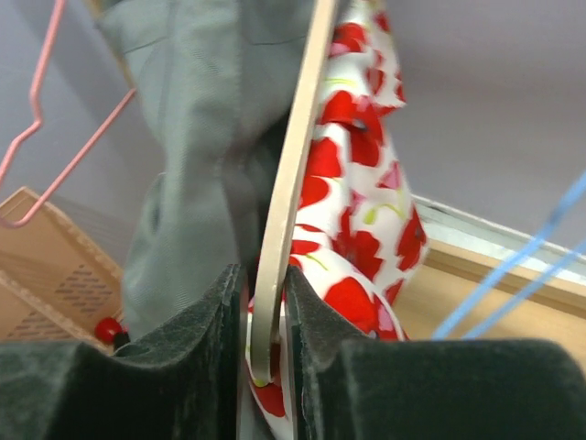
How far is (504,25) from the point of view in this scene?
0.41 m

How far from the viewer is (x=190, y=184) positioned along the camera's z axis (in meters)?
0.16

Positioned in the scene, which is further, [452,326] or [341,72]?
[452,326]

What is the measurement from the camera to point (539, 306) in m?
0.53

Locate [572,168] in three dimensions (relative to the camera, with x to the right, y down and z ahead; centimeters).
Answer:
(33.7, -6.2, 48.7)

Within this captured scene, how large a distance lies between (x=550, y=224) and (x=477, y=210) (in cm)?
10.4

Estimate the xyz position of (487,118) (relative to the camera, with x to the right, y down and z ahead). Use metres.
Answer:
(0.241, -0.126, 0.499)

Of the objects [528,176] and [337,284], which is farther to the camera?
[528,176]

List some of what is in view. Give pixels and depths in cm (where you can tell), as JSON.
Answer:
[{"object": "pale wooden hanger", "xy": [297, 165]}, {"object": "skirt", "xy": [356, 183], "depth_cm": 22.5}]

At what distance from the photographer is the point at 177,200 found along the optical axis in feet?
0.53

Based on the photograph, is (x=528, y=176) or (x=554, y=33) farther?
(x=528, y=176)

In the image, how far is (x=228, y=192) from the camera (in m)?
0.17

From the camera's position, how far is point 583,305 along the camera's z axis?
49.6 cm

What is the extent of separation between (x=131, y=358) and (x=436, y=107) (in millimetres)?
541

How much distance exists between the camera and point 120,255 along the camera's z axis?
0.60m

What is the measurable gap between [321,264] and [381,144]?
0.10 m

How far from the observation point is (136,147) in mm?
559

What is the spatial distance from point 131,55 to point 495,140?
45.6 centimetres
